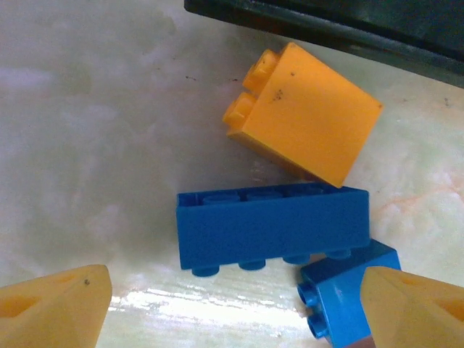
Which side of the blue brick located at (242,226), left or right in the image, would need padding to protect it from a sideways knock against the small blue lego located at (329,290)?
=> Right.
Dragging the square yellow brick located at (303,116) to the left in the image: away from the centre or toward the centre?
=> Toward the centre.
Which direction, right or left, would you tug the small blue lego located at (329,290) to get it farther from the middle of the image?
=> Right.
